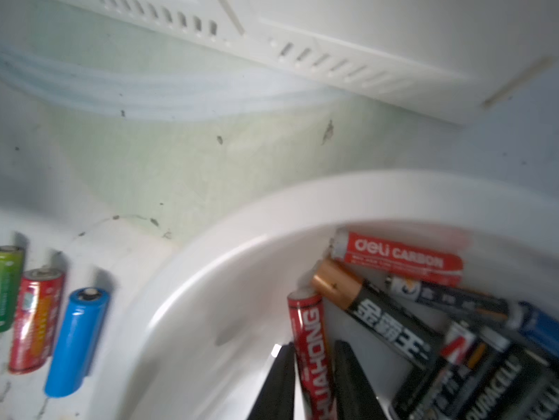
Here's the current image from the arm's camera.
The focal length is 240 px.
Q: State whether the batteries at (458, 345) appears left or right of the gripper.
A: right
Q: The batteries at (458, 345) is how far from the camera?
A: approximately 8.4 cm
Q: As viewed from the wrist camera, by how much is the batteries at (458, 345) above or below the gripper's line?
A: 1.2 cm up
